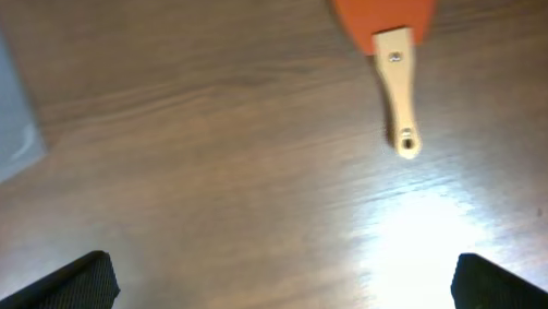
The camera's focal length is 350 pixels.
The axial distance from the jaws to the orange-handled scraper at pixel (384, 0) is 282 mm.
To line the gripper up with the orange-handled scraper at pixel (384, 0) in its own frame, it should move 95 mm to the right and 53 mm up.
